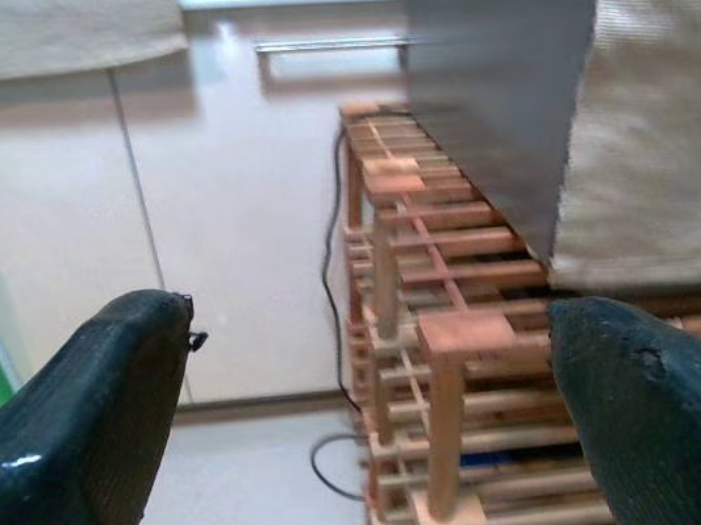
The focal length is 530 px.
Operator: How distant is the wooden rack located at (439, 342) from pixel (209, 404)? In cm, please. A rough figure will do. Tell me briefly.
Robot: It comes to 78 cm.
Operator: Give me the depth of the wooden rack located at (439, 342). In cm, please. A rough figure will do. Tell me briefly.
Robot: About 31 cm from the camera.
Operator: For this photo, is pixel (584, 113) or pixel (209, 404) closer to the camera? Tell me briefly.
Robot: The nearer one is pixel (584, 113).
Operator: Judging from the image, how far is pixel (681, 171) from pixel (663, 351)? In cm, please. A rough figure will do. Tell me briefly.
Robot: I get 24 cm.
Operator: Say the depth of pixel (403, 71). In cm, please. A rough figure will do. Tell me briefly.
Robot: 69 cm.
Operator: How far is pixel (92, 173) from where the picture was taken? In cm, please. A rough figure will do. Tell me briefly.
Robot: Maybe 70 cm.
Operator: What distance is pixel (681, 171) from the camera at? In cm, please. A rough figure will do. Tell me briefly.
Robot: The depth is 27 cm.
